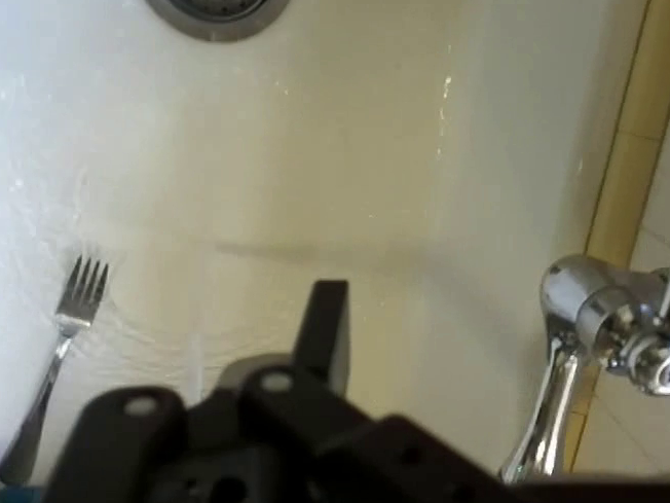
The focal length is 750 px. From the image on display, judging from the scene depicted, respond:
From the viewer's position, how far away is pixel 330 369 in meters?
0.125

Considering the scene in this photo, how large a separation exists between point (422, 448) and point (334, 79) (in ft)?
1.602

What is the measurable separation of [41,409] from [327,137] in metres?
0.303

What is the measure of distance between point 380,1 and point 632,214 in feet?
0.792

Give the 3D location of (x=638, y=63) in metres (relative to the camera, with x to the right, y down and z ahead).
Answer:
(0.172, -0.107, 0.410)

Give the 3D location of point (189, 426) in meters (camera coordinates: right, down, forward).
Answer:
(-0.021, 0.026, 0.114)

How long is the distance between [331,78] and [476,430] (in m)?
0.295

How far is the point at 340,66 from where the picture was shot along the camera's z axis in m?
0.554

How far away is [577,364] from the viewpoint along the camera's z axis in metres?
0.297

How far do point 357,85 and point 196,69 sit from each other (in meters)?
0.115

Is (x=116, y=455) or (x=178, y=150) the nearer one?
(x=116, y=455)

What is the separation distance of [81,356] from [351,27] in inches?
12.69

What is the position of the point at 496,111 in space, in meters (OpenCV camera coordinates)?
(0.120, -0.104, 0.547)

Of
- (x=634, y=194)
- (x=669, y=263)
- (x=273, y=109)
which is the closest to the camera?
(x=669, y=263)

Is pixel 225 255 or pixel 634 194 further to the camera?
pixel 225 255

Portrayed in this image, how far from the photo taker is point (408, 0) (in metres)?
0.540

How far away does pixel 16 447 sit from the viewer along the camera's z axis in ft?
2.015

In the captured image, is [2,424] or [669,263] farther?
[2,424]

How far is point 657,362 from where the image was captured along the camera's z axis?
0.244 meters

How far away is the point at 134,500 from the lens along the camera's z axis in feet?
0.305

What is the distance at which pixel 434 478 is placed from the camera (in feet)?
0.287

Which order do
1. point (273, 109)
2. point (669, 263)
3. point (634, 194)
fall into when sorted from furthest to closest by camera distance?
point (273, 109) → point (634, 194) → point (669, 263)

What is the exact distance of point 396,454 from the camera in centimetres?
9.2
